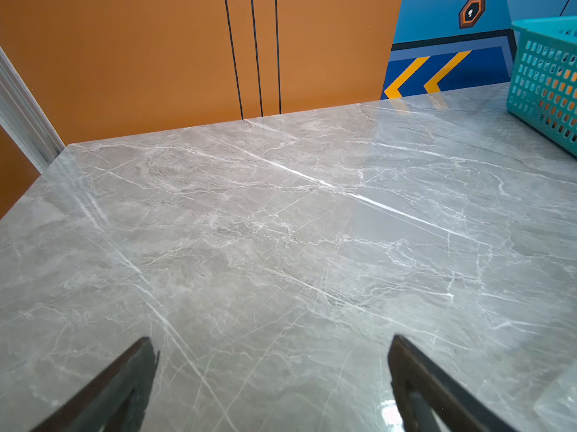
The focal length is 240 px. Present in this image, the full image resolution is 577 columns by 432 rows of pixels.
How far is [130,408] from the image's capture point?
7.9 centimetres

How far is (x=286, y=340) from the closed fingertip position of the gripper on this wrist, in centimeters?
8.2

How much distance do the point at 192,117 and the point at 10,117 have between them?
25.9 cm

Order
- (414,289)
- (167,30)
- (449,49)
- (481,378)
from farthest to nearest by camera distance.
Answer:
(449,49) > (167,30) > (414,289) > (481,378)

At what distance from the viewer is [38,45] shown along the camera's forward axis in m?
0.313

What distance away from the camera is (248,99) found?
0.430m

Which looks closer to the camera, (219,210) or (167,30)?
(219,210)

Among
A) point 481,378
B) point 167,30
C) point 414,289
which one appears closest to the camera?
point 481,378

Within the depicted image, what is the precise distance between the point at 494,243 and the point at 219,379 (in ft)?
0.813

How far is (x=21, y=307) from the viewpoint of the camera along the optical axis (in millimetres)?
188

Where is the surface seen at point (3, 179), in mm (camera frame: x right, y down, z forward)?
(-397, -48, 310)

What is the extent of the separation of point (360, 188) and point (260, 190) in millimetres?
116

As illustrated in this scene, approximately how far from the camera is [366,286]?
0.199m

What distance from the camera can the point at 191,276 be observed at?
0.207 m

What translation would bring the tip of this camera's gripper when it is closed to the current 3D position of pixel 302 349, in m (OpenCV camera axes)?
(0.015, 0.036, 0.071)

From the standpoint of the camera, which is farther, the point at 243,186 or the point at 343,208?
the point at 243,186

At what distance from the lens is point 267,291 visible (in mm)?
197

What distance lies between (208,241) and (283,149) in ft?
0.577

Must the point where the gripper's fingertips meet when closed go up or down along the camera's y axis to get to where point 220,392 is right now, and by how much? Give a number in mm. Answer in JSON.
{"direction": "down", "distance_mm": 54}

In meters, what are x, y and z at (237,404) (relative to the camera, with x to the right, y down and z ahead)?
(-0.031, 0.106, 0.146)

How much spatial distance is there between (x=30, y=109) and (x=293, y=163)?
419mm

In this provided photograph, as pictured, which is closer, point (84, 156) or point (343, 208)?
point (343, 208)

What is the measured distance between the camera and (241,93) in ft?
1.384

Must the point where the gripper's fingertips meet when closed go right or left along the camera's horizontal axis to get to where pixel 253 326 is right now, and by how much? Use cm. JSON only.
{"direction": "left", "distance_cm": 2.0}

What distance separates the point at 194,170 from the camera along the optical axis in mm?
319

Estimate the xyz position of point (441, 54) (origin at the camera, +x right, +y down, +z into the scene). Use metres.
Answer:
(0.281, -0.280, 0.463)

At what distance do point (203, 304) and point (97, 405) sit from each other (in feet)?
0.422
